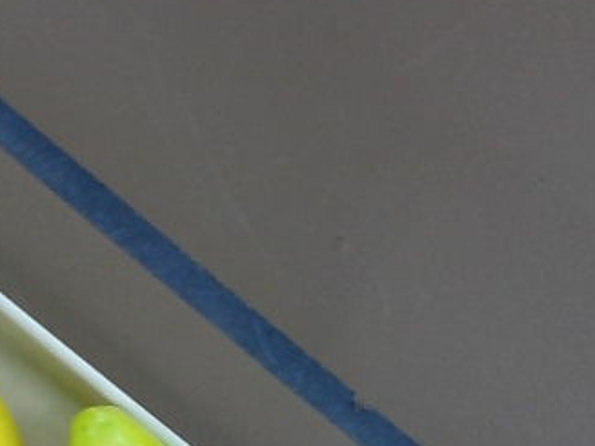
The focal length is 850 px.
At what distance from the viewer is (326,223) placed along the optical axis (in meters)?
0.225

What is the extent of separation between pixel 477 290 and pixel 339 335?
0.129ft

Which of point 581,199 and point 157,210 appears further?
point 581,199

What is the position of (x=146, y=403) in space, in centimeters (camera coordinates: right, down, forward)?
(-3.7, 4.5, 20.7)

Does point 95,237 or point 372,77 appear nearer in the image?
point 95,237

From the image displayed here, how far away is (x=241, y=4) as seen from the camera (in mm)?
230

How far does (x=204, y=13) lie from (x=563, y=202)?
0.358 feet

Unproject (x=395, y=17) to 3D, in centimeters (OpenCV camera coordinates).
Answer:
(2.6, -5.6, 23.9)

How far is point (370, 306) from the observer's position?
0.223 meters

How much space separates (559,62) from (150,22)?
0.113 metres

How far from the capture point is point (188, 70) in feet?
0.735

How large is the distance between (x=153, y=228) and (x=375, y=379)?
6.9 centimetres

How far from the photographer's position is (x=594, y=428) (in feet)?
0.755

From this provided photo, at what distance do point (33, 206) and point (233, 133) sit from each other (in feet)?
0.182

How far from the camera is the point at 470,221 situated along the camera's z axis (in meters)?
0.233

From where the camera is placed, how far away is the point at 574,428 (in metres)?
0.229

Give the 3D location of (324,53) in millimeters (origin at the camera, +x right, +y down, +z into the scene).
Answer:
(7, -46, 233)

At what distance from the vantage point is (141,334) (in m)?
0.210

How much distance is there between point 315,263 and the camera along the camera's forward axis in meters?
0.222
